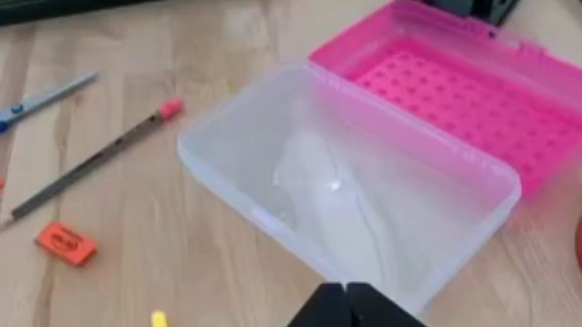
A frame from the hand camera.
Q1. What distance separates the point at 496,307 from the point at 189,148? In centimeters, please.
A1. ~23.2 cm

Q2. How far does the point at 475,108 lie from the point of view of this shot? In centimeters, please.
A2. ~48.9 cm

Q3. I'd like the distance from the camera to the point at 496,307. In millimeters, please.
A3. ~365 mm

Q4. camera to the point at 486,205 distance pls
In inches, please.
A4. ~16.2 in

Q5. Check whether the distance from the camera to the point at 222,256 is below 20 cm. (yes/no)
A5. no

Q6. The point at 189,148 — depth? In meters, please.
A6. ~0.442 m

